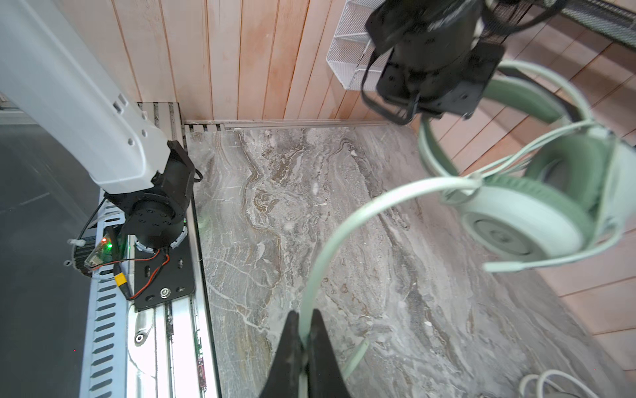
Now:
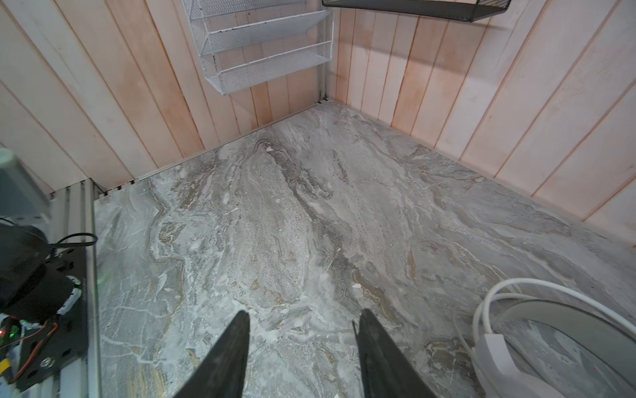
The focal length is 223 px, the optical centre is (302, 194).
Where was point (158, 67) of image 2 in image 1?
[292, 28]
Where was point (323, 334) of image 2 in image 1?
[401, 356]
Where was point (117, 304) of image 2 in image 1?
[220, 257]
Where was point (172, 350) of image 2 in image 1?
[274, 322]
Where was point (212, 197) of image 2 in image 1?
[302, 181]
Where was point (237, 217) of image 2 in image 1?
[326, 213]
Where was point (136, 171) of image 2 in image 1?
[218, 113]
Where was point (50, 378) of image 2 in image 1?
[162, 307]
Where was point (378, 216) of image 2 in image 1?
[446, 265]
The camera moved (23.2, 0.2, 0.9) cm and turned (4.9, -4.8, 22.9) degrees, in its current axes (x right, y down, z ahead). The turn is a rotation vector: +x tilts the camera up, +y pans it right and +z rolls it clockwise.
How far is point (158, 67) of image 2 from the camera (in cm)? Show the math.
Match in image 1: (292, 28)
Lens distortion: small, but non-square pixels can throw off triangulation
Depth by eye ~ 52.4 cm
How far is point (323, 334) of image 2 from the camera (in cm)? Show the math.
Match in image 1: (401, 356)
Lens distortion: small, but non-square pixels can throw off triangulation
Depth by eye ~ 29.5 cm
